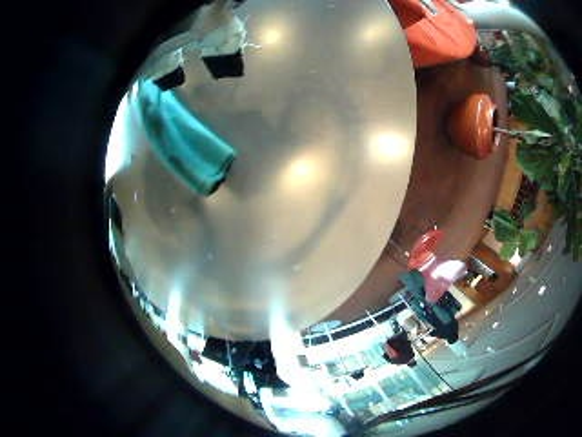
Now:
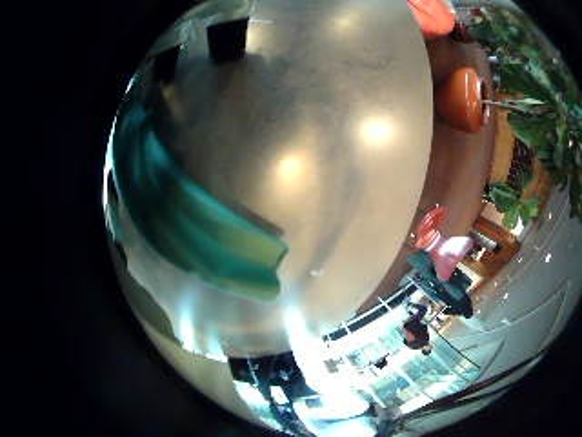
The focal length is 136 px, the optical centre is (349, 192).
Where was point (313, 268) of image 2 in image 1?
[296, 264]
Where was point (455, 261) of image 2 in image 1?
[447, 284]
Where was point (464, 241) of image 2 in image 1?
[459, 266]
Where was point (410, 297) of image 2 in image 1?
[398, 315]
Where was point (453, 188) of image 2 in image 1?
[455, 212]
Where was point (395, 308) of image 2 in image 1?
[381, 323]
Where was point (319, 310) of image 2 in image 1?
[298, 303]
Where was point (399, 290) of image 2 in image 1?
[388, 306]
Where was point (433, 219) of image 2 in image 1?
[430, 240]
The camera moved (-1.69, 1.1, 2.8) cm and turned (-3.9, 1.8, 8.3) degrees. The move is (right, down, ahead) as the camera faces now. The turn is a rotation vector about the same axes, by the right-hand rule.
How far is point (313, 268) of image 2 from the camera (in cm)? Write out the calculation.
Same point in image 1: (296, 264)
Lens distortion: too large to triangulate
Estimated depth ≈ 9.0 cm
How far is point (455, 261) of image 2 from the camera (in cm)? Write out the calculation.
Same point in image 1: (447, 284)
Lens distortion: too large to triangulate
Estimated depth ≈ 95.2 cm
